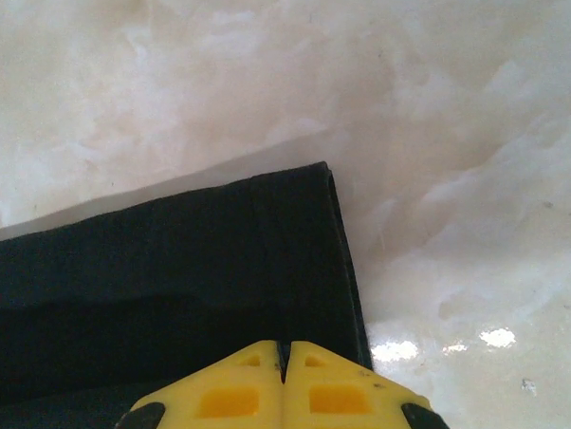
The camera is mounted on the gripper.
<question>Give me the range from the camera to the spot at 463,142. Use cm. Just the number.</question>
<answer>11.1</answer>
<question>what depth is the spot at 116,187 at
Use cm. Just the number.</question>
<answer>13.4</answer>
<question>The spot at 334,314 to the spot at 54,240, how far, in cm? Just the number.</question>
<answer>10.6</answer>
